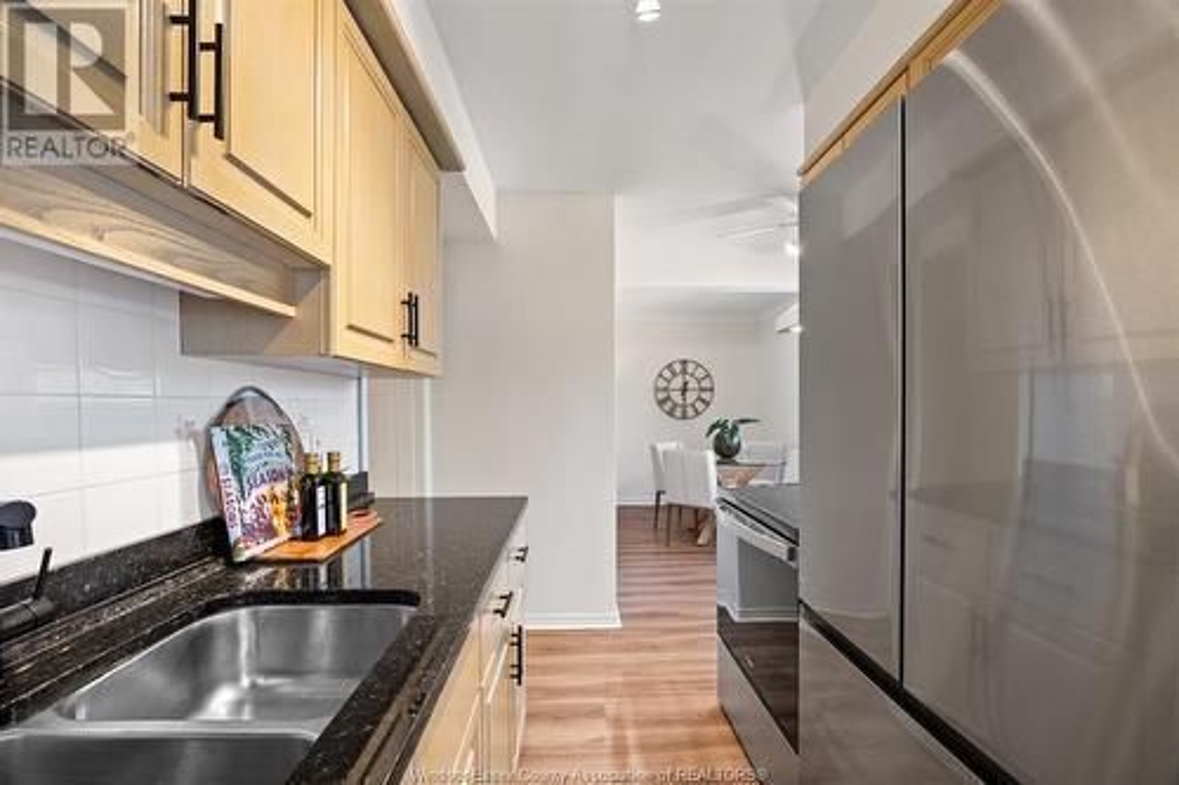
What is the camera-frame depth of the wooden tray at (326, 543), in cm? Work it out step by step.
Edge pixels: (253, 560), (378, 512)
Actual size across the line of sight ~ 32.5 cm
Apparent size = sqrt((378 - 253)**2 + (560 - 512)**2) = 134 px
Focal length ~ 650 px
Distance from the camera = focal length * actual size / apparent size = 650 * 32.5 / 134 = 157.6 cm
